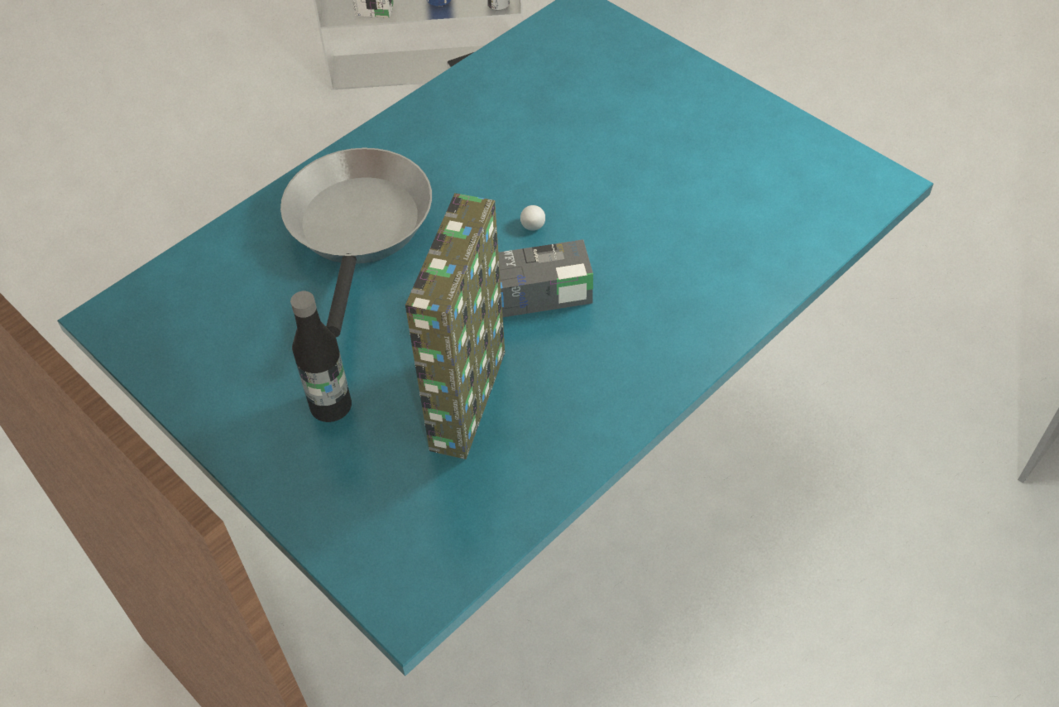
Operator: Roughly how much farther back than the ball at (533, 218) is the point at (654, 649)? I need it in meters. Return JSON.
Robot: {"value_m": 0.58}
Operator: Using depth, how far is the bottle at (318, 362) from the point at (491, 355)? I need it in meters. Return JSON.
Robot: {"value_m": 0.24}
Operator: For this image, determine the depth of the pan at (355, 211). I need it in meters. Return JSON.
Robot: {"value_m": 1.92}
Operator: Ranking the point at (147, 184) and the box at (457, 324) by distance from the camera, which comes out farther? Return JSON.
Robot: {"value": "point at (147, 184)"}
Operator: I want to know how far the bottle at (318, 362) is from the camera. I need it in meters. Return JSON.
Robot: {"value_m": 1.57}
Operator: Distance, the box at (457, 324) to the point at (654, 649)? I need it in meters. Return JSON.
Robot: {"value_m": 1.24}
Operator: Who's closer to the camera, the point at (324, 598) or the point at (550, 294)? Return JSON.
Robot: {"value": "point at (550, 294)"}
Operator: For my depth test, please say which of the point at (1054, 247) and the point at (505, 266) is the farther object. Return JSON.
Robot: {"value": "point at (1054, 247)"}
